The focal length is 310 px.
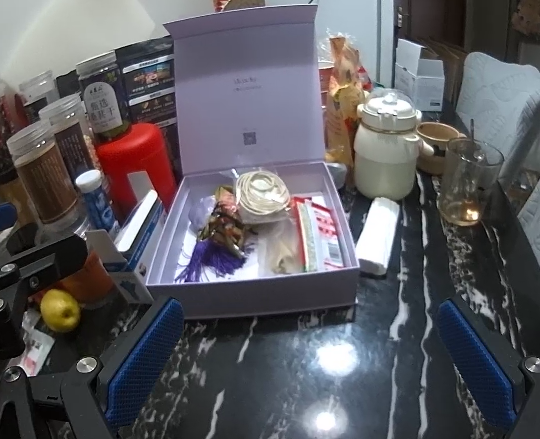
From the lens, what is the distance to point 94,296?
34.1 cm

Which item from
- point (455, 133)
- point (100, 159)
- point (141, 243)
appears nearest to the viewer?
point (141, 243)

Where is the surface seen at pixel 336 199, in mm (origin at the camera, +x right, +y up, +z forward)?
(85, 25, 390)

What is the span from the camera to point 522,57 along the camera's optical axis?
1.512 m

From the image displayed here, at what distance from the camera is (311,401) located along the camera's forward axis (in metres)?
0.243

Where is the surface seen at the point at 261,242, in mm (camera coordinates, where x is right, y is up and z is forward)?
(-11, -30, 393)

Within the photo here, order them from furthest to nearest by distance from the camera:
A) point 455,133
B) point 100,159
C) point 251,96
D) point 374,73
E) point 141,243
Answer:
1. point 374,73
2. point 455,133
3. point 251,96
4. point 100,159
5. point 141,243

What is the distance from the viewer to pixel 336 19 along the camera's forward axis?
0.876 m

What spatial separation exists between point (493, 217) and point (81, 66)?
631 millimetres

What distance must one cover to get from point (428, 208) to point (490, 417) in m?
0.424

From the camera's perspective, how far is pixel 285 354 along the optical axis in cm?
28.6

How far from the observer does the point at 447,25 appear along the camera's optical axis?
8.857 ft

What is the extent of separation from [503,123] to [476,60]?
11.25 inches

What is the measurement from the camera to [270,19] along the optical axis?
0.393 m

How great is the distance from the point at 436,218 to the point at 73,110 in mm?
509

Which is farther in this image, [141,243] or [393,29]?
[393,29]

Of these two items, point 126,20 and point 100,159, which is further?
point 126,20

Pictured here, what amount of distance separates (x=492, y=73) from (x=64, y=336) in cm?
104.8

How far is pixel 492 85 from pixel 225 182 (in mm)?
710

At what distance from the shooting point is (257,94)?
1.428 ft

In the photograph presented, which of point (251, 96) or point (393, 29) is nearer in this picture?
point (251, 96)

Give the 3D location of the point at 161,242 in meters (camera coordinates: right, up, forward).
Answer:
(-0.131, -0.028, 0.358)

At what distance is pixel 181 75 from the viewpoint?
0.432 metres
